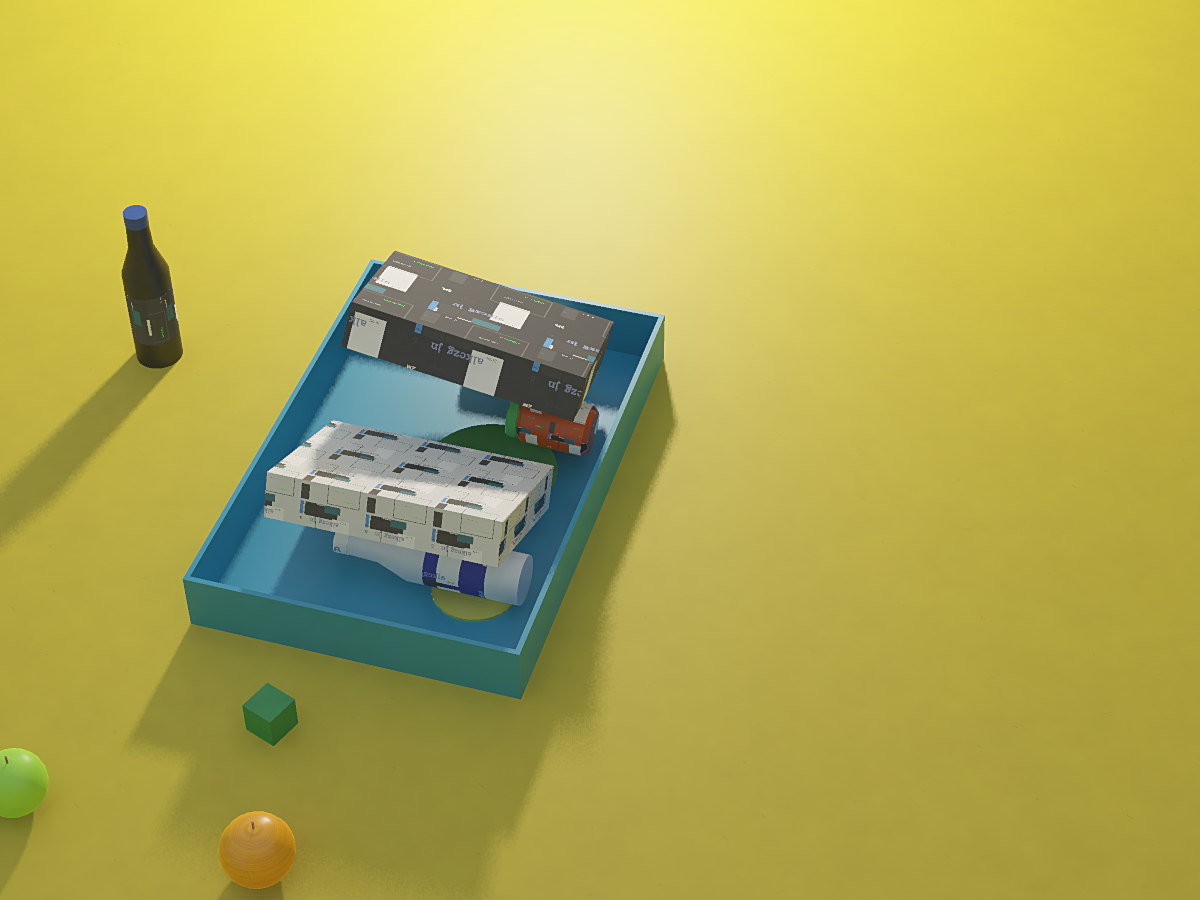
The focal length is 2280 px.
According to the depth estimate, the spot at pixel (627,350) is 296 cm from the camera.
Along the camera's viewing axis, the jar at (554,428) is 276 cm out.
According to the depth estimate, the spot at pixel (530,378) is 269 cm from the camera.
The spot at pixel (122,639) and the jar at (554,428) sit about 57 cm from each other.
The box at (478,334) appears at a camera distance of 271 cm.
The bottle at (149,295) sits 287 cm from the camera.
